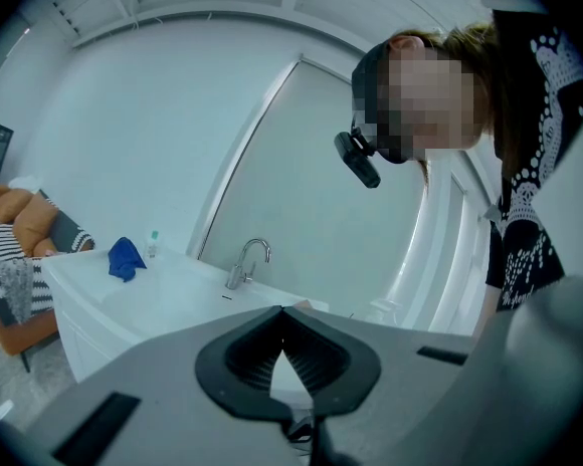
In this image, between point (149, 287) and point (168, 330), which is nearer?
point (168, 330)

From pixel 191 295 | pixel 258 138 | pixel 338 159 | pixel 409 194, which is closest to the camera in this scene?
pixel 191 295

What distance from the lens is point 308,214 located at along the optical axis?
0.939m

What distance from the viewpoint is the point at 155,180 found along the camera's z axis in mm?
566

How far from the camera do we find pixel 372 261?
109.1 centimetres

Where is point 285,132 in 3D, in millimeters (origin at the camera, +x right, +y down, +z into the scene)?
(-28, -661, 887)

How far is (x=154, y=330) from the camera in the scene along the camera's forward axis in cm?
23.9

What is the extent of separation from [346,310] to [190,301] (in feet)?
3.449

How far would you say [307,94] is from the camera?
913 mm

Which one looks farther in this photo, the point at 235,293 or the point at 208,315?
the point at 235,293

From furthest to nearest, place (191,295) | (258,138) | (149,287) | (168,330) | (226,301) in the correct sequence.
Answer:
(258,138)
(226,301)
(191,295)
(149,287)
(168,330)

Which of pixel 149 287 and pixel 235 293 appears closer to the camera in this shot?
pixel 149 287

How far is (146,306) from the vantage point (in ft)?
0.936

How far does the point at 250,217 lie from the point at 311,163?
1.703 feet

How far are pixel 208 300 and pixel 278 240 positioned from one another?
516 millimetres

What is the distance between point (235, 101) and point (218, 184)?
47.7 centimetres

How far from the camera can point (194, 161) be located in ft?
2.009

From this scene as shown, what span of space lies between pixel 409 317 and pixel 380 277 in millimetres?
484

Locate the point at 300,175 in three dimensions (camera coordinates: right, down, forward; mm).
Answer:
(56, -362, 917)

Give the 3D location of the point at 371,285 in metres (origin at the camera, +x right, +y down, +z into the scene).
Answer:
(0.639, 0.416, 1.105)

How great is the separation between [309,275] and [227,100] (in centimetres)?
115.0

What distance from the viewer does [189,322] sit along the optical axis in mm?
336

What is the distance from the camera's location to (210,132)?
0.623m
